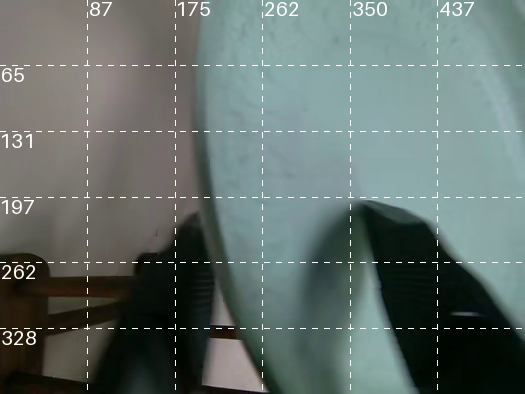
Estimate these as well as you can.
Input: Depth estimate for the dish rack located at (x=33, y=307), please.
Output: 145 mm
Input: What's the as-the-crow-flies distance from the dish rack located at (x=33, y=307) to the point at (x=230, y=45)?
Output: 144 mm
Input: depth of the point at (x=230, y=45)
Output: 83 mm
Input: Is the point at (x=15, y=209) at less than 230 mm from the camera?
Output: yes
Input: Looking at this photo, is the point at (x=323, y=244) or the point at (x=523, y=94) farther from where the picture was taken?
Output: the point at (x=523, y=94)
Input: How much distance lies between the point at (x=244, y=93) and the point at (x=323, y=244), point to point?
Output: 47 mm
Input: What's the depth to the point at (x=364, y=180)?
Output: 106 mm
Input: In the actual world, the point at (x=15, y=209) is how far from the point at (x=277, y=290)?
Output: 150 mm
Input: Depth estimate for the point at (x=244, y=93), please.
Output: 84 mm
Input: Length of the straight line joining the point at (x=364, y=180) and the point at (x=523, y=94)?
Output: 113 mm
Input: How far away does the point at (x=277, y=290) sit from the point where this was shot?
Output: 81 mm
